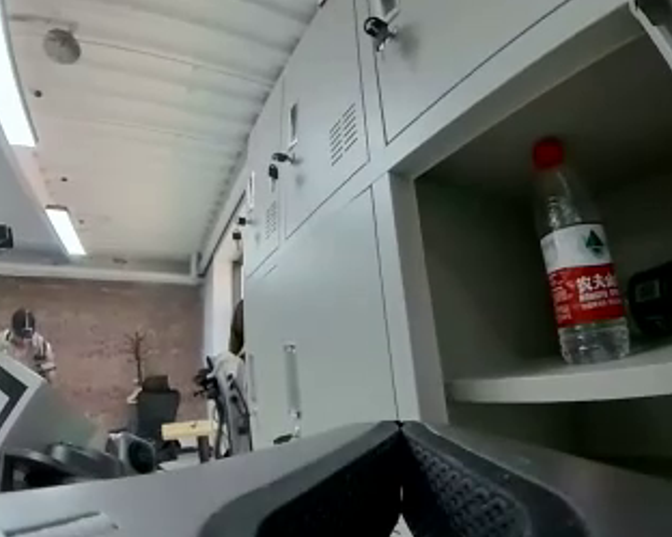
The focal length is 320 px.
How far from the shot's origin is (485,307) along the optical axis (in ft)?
1.193

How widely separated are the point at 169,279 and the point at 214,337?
128.5cm

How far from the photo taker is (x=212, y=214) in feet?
12.146

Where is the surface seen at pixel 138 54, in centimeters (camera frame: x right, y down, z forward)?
(-121.4, -121.8, 162.6)

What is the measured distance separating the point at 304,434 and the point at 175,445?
3.250 meters

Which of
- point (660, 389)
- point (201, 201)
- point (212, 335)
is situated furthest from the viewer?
point (212, 335)

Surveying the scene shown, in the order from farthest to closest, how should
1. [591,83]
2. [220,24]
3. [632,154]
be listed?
1. [220,24]
2. [632,154]
3. [591,83]

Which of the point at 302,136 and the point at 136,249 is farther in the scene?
the point at 136,249

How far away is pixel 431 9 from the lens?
0.864 ft

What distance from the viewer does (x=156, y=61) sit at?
1694 millimetres

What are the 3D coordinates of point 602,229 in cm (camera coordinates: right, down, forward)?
(24.2, -3.5, 23.5)

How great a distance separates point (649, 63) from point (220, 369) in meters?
1.334

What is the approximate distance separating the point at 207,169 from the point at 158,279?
2.372 metres

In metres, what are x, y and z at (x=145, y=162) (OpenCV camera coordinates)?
(-1.668, -0.880, 2.632)

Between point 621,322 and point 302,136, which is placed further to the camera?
point 302,136

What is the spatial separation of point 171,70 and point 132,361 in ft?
12.771

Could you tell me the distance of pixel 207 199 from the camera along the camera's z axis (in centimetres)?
338.9

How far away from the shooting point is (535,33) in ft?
0.548

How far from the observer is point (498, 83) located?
0.196 m

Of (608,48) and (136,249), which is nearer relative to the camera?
(608,48)

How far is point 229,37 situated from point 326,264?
187.2 cm

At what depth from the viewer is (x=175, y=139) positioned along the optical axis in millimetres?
2423

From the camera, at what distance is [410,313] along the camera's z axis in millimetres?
276
